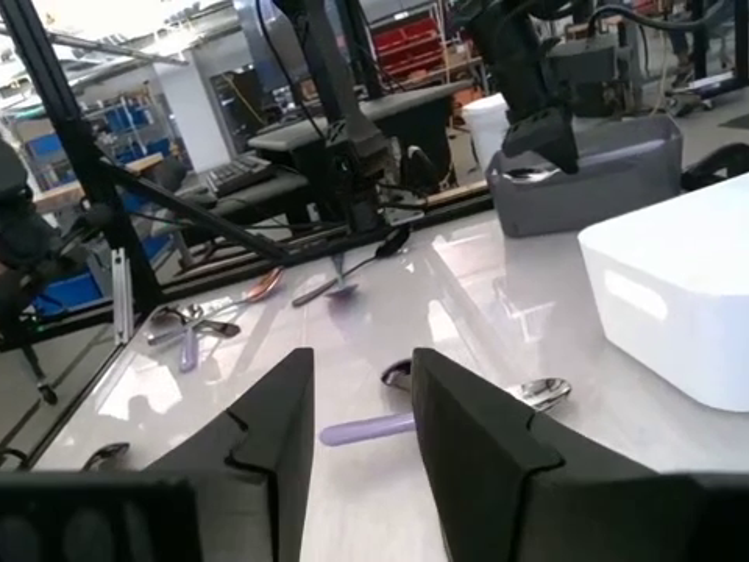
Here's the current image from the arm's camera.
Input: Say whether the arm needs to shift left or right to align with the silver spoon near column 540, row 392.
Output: right
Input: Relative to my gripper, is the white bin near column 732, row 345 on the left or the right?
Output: right
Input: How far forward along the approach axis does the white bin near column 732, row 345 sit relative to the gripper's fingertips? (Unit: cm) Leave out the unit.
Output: 14.0
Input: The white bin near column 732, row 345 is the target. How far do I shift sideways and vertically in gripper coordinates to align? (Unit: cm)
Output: right: 20.5, then down: 6.5
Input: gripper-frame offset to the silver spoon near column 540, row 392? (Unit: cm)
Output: right: 13.6, then down: 12.8, then forward: 19.4
